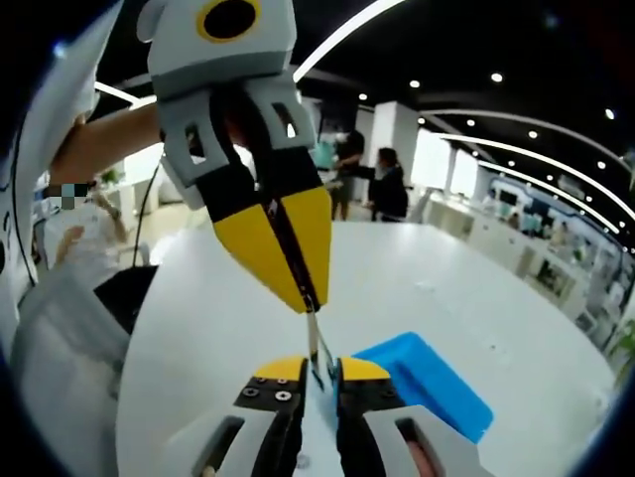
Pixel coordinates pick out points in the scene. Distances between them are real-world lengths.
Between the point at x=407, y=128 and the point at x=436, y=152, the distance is 108.4 cm.
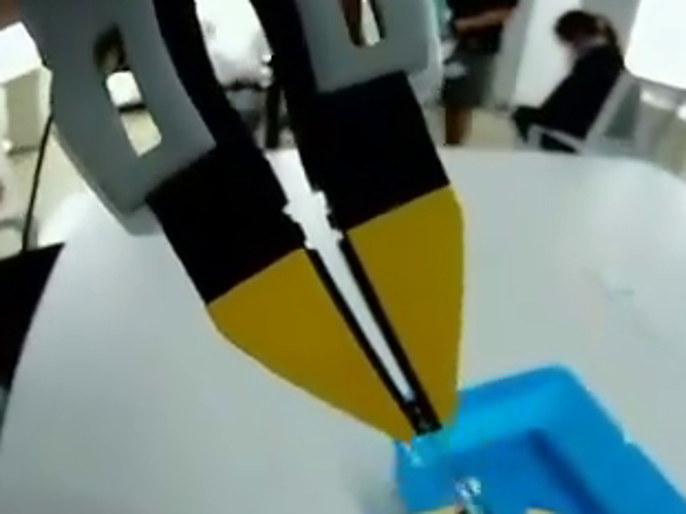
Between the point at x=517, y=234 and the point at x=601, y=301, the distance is 15.4 cm.
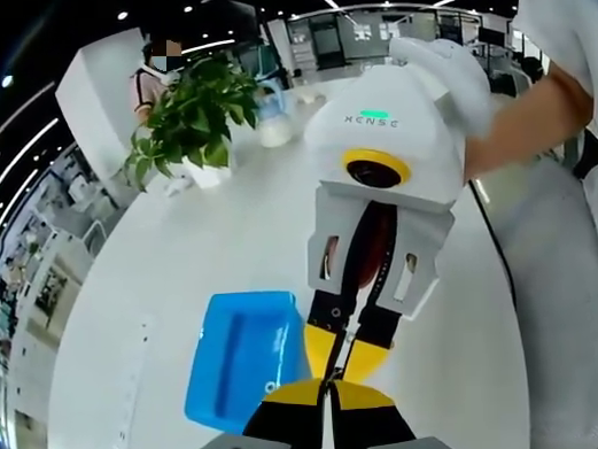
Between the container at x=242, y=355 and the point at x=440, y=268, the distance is 30.1 cm.
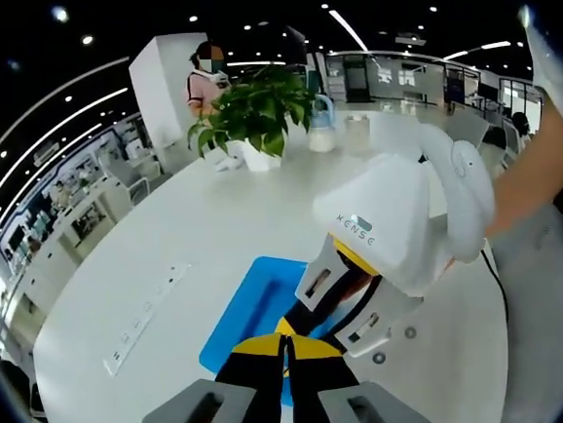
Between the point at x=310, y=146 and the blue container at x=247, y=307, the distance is 59.7 cm.
